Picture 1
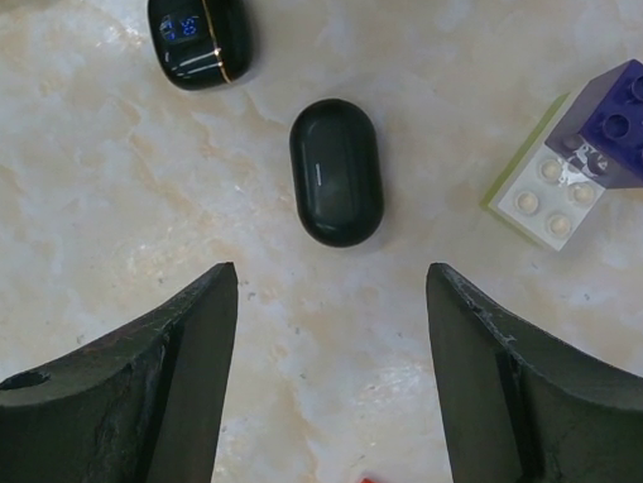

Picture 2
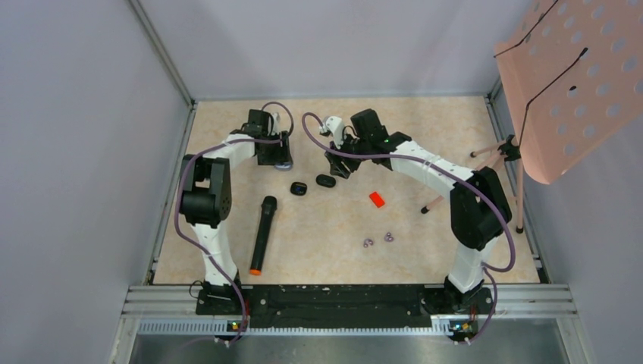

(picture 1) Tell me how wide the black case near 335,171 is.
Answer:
~1.5 inches.
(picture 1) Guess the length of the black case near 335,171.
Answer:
~2.6 inches.
